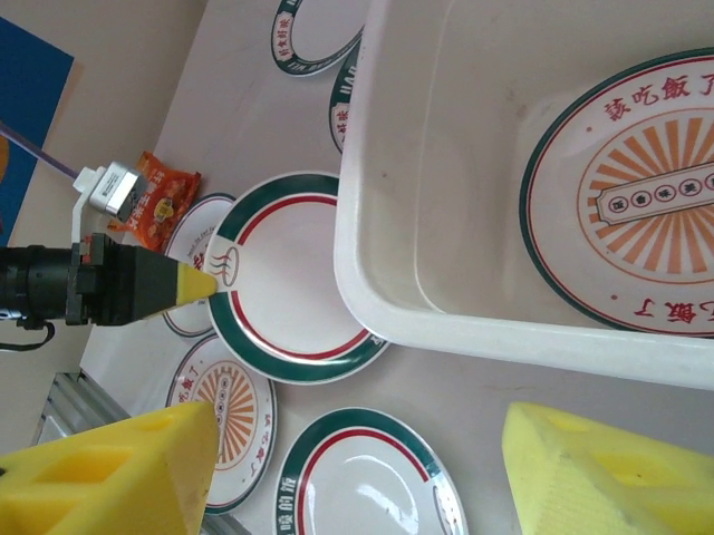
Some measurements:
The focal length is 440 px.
In image terms, is the needed movement of the plastic bin at column 464, row 80 to the left or to the right to align it with the gripper? -> left
right or left: which way should the green-rimmed plate at column 281, row 314 be moved, in this photo, to come into line with the gripper? -> right
To head to the green-rimmed plate at column 281, row 314, should the plastic bin at column 464, row 80 move down or up in the image? -> down
Is the green-rimmed plate at column 281, row 314 supposed to come closer to the camera or go farther from the camera to get to the plastic bin at column 464, row 80? -> closer
